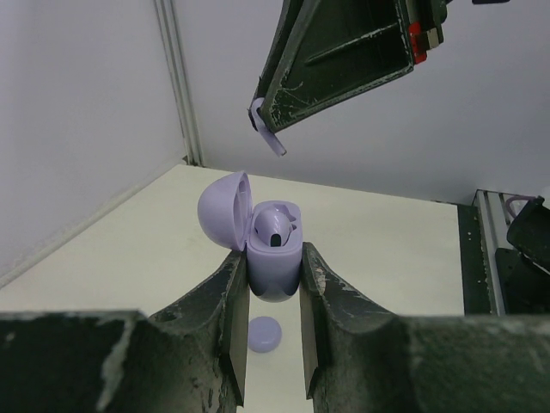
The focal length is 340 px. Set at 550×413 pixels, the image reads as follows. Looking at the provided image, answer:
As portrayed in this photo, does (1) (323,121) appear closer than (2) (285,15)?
No

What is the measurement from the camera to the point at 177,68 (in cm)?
83.7

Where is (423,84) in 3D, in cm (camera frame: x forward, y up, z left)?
(66.5, 24.1, -28.5)

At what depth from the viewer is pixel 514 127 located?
0.645 meters

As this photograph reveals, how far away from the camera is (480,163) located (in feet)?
2.305

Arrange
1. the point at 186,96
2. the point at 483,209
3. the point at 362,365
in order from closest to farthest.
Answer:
the point at 362,365
the point at 483,209
the point at 186,96

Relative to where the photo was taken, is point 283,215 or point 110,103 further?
point 110,103

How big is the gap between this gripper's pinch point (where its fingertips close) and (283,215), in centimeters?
2.6

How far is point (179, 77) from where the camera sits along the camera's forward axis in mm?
850

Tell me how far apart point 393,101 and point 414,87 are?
5.0cm

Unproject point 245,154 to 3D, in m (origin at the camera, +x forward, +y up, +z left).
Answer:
(0.918, 0.140, 0.096)

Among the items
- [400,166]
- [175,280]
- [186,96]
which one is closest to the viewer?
[175,280]

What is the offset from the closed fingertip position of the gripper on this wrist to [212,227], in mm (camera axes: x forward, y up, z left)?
(-31, 12, 21)

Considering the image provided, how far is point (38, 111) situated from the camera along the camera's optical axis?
564 mm

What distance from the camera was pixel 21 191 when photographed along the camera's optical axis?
0.560m

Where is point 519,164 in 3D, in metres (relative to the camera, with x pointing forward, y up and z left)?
(0.677, 0.084, -0.488)

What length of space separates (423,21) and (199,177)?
736mm

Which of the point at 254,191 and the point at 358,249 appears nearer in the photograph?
the point at 358,249

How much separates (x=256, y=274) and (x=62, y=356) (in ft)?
0.289

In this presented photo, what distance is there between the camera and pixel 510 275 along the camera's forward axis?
49.1cm

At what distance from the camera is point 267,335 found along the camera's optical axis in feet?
1.419

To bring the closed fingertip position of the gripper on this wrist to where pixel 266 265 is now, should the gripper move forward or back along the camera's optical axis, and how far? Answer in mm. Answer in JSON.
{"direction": "back", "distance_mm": 34}

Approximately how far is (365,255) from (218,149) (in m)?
0.545

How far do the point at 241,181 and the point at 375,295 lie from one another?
16.91 inches

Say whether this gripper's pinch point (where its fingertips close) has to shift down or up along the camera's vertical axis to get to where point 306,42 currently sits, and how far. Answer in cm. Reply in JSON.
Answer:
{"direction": "up", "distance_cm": 10.0}

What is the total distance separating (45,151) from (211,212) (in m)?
0.620

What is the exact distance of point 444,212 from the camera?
0.676m
